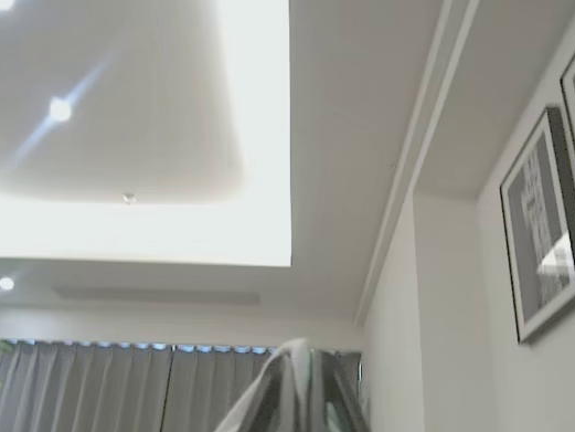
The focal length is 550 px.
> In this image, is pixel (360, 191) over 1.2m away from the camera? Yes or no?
Yes
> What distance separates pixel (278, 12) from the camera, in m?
Approx. 2.13m
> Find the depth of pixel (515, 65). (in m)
Approx. 1.84m
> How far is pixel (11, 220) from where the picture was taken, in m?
Approx. 3.41m
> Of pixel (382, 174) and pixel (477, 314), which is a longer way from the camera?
Pixel (382, 174)
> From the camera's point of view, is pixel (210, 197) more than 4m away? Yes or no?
No
